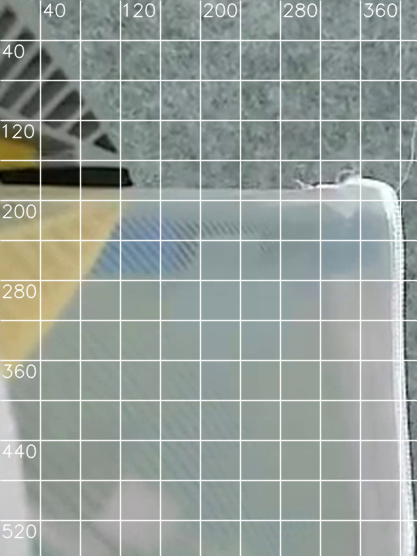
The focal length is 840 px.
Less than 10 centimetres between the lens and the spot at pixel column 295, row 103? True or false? false
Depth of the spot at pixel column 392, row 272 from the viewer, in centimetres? ~24.3 centimetres
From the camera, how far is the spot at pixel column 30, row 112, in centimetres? ~8.4 centimetres
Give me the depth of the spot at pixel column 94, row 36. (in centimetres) ~25.9 centimetres
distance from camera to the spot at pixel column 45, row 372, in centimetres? ~21.2 centimetres
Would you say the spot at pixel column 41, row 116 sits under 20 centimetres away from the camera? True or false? true
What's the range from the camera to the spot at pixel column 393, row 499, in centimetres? ~23.5 centimetres
